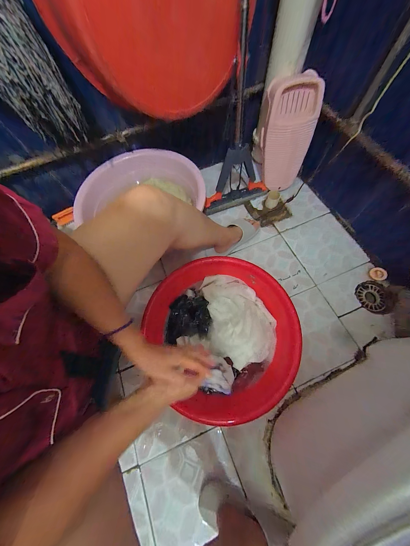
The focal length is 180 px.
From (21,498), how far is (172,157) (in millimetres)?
842

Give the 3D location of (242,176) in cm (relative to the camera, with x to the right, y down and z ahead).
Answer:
(17.6, -44.9, 84.4)

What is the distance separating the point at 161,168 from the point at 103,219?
0.496 meters

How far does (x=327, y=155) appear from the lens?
68.1 cm

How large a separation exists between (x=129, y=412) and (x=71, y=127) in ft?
2.261

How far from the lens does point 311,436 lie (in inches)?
17.26

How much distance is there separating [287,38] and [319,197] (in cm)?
57.2

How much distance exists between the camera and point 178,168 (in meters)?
0.686

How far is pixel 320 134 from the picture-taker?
2.131 ft

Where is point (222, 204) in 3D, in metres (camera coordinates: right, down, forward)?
(0.075, -0.295, 0.780)

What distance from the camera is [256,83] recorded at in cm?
67.5

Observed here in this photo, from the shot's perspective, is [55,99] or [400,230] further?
[400,230]

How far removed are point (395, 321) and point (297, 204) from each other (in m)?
0.545

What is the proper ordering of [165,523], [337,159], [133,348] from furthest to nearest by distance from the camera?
1. [337,159]
2. [165,523]
3. [133,348]

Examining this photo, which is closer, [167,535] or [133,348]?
[133,348]

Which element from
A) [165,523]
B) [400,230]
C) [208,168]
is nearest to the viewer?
[165,523]

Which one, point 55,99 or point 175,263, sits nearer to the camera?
point 55,99

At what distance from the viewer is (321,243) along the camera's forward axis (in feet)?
2.357

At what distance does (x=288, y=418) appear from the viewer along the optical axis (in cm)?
50.0

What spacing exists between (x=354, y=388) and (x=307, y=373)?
12.2cm

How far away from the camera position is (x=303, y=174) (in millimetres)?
801

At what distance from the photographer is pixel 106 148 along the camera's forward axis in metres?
0.644

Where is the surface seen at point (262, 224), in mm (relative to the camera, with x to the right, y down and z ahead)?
(238, -202, 754)
